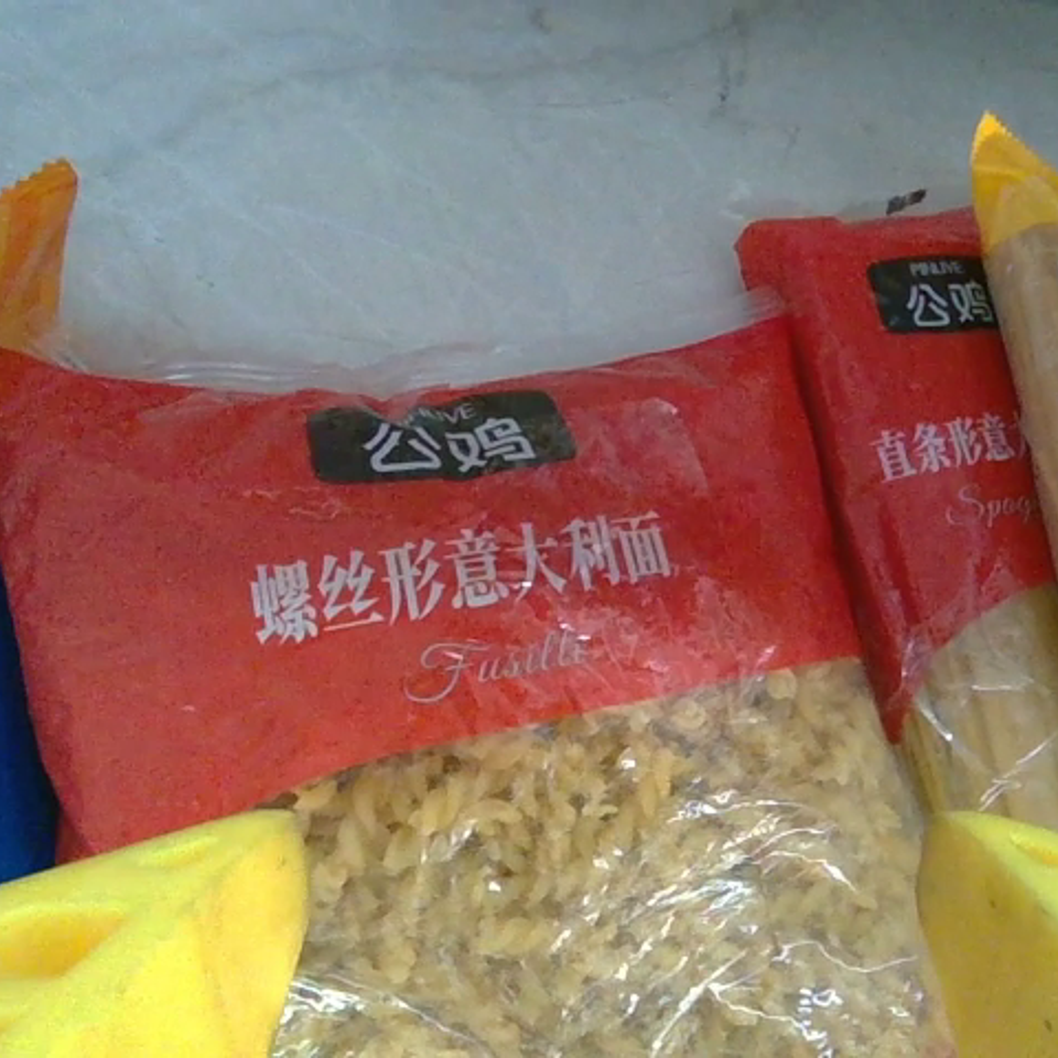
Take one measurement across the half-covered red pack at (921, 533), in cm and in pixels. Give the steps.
Real span ~ 4.6 cm
Endpoints: (844, 551), (1038, 506)
Apparent span = sqrt((1038 - 844)**2 + (551 - 506)**2) = 199 px
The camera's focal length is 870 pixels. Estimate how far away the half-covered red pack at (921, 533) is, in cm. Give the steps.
Depth = focal length * real span / apparent span = 870 * 4.6 / 199 = 20.1 cm
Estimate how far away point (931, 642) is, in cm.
19.1
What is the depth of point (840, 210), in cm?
25.0
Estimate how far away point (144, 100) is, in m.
0.218
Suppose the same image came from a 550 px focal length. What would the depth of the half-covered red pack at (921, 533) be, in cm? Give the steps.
Depth = focal length * real span / apparent span = 550 * 4.6 / 199 = 12.7 cm
